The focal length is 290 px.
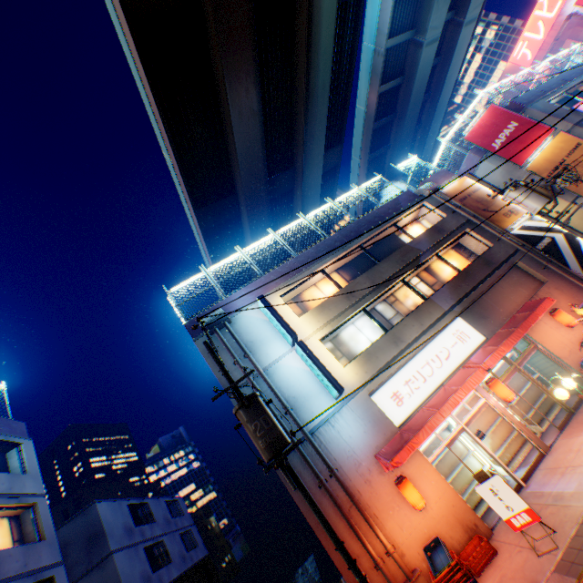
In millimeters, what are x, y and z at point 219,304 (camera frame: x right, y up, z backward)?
(-3419, -632, -13938)

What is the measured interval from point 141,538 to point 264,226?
26810 millimetres

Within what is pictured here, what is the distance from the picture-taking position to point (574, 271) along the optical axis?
47.5 feet

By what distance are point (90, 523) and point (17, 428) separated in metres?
7.58

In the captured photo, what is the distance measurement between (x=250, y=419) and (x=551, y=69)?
5693 cm

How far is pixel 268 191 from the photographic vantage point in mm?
27188

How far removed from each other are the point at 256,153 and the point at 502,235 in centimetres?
1816

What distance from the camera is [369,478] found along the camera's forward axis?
9.97 metres

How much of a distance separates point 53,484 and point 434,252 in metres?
86.1

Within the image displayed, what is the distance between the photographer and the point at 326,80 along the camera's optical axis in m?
23.1

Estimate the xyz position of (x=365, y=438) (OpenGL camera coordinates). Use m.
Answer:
(2.72, -5.38, -10.66)

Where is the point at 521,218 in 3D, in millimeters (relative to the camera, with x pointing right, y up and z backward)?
(13550, 4320, -17172)

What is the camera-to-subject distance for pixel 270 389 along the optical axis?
38.3 feet

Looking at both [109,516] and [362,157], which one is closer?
[109,516]

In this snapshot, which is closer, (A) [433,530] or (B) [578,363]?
(A) [433,530]

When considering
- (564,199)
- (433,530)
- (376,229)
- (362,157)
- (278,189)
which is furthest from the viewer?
(362,157)

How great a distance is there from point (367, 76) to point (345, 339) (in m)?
27.0

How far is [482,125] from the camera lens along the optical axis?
20375 millimetres

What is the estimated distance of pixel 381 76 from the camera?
1058 inches

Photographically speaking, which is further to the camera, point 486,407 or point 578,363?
point 486,407

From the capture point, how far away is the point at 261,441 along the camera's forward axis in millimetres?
7402

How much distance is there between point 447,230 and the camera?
1666cm

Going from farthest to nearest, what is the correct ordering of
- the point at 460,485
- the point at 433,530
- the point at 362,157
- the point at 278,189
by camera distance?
the point at 362,157 → the point at 278,189 → the point at 460,485 → the point at 433,530
